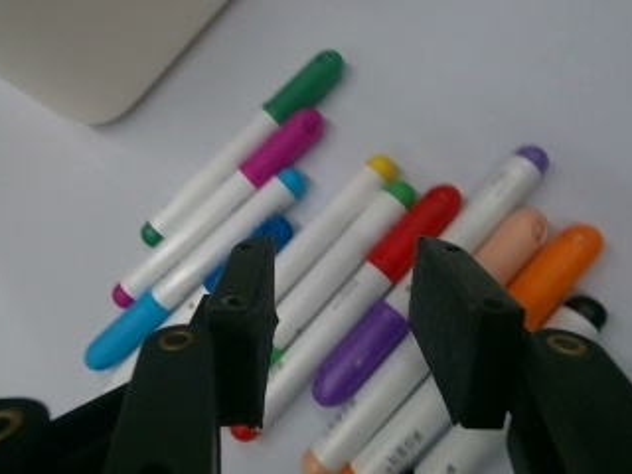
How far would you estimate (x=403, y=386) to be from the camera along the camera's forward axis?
164mm

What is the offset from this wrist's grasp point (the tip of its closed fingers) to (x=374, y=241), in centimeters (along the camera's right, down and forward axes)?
(2.0, -0.4, 7.1)

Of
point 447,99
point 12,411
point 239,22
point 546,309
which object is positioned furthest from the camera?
point 239,22

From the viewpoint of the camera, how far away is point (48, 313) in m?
0.230

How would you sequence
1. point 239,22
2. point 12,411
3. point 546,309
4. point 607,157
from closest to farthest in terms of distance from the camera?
point 12,411, point 546,309, point 607,157, point 239,22

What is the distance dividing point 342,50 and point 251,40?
56 mm

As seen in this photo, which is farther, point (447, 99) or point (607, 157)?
point (447, 99)

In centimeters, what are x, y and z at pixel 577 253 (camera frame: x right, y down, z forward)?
(9.7, 0.6, 16.2)

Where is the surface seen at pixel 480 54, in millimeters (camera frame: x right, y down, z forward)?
(79, -88, 208)

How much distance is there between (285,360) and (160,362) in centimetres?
12.0

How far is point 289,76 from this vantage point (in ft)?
0.764

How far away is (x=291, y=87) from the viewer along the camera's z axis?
0.214 meters

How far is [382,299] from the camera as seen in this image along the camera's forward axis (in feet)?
0.580

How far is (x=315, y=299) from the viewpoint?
7.20 inches

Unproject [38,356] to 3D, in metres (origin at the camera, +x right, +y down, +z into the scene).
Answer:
(-0.149, 0.064, 0.224)

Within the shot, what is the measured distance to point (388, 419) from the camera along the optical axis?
0.164m

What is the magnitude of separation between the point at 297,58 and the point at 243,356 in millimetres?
201

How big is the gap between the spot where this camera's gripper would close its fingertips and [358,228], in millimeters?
75

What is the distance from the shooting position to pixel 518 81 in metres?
0.199

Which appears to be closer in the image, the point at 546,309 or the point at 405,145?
the point at 546,309

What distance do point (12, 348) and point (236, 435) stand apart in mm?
145

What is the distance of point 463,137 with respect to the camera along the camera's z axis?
199mm

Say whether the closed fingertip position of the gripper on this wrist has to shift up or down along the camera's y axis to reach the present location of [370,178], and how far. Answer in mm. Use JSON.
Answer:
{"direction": "up", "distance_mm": 32}

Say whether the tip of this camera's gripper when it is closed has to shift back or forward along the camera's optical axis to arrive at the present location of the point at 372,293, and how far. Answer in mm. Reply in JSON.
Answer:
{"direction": "forward", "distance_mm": 64}

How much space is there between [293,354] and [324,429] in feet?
0.102

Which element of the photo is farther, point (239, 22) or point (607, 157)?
point (239, 22)

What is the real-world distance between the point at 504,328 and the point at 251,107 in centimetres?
19.6
